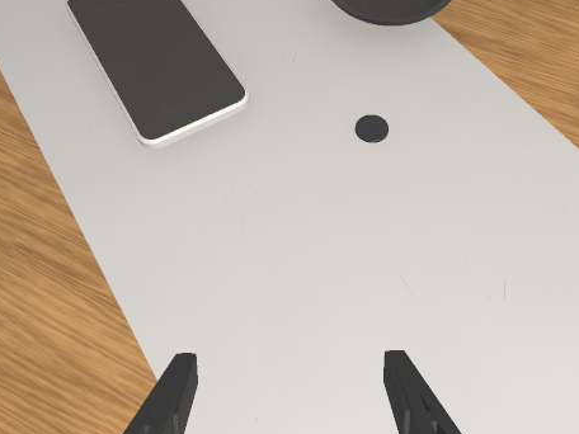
Prompt: Tell me the distance from the camera to the phone at 158,62. [mm] Roughly is fine.
Response: roughly 320 mm

Prompt: The coin at 371,128 is how far from the phone at 158,62, in mm? Roughly is fine.
Response: roughly 136 mm

Prompt: Which has the larger distance to the camera, the spot at 367,48 or the spot at 437,173?
Response: the spot at 367,48

Prompt: If you measured straight from the spot at 32,135 to the spot at 282,208 with a ruler, what would you get, in mm? Roughly is fine.
Response: roughly 156 mm

Prompt: what's the real distance the spot at 161,250 to the spot at 437,173
[mm] Roughly is fine.
Response: roughly 153 mm

Prompt: For my depth test, please say which of the spot at 478,250 and the spot at 32,135 is the farther object.
Response: the spot at 32,135

